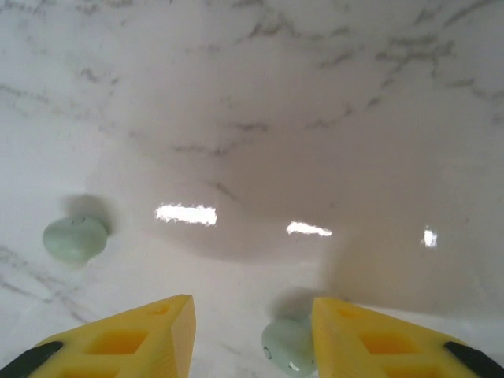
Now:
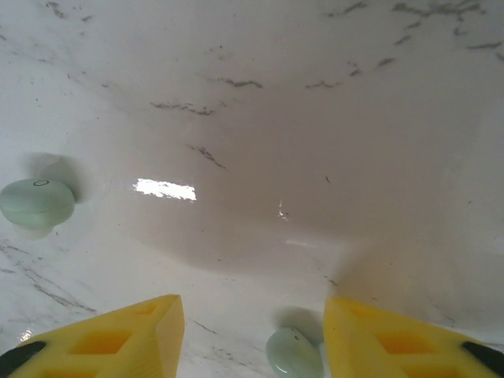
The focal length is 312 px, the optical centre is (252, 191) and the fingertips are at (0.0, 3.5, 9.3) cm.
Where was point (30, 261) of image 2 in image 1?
[68, 291]
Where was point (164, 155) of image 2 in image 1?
[184, 190]
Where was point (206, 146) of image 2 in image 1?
[220, 180]
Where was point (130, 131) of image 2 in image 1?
[154, 172]
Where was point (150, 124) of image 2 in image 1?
[171, 165]
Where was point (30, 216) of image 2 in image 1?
[68, 250]
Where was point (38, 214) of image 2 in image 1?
[75, 248]
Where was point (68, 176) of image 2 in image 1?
[101, 214]
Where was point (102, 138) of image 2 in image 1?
[130, 179]
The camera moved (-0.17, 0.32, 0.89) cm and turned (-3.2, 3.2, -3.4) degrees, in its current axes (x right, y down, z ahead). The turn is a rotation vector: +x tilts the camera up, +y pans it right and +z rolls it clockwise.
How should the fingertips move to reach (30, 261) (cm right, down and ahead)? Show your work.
Same point in image 1: (68, 291)
Lens distortion: small, but the parallax is too slight for a reliable depth
Estimated depth ≈ 12.5 cm
Right of the camera = (x − centre x) × depth / focal length = (30 − 252) × 12.5 / 312 = -8.9 cm
Down from the camera = (y − centre y) × depth / focal length = (261 − 191) × 12.5 / 312 = 2.8 cm
From the fingertips = (right, down, depth) − fingertips = (-8.9, 2.8, 12.5) − (0.0, 3.5, 9.3) = (-8.9, -0.7, 3.2) cm
Between the fingers? no
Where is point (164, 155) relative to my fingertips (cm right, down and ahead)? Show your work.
Same point in image 1: (184, 190)
Lens distortion: small
With the camera's turn undone = (184, 190) rotated by (3.2, -3.2, 3.4) degrees = (166, 168)
Shift in y = 168 − 155 = 13 px
Pixels from centre = 168 − 191 = -23 px
Depth = (focal length × move down − pixels from centre × move ahead) / shift = (312 × 0.32 − (-23) × 0.89) / 13 = (99.84 − (-20.47)) / 13 = 120.31 / 13 = 9.3 cm
Right of the camera = (x − centre x) × depth / focal length = (164 − 252) × 9.3 / 312 = -2.6 cm
Down from the camera = (y − centre y) × depth / focal length = (155 − 191) × 9.3 / 312 = -1.1 cm
From the fingertips = (right, down, depth) − fingertips = (-2.6, -1.1, 9.3) − (0.0, 3.5, 9.3) = (-2.6, -4.6, 0.0) cm
Between the fingers? no
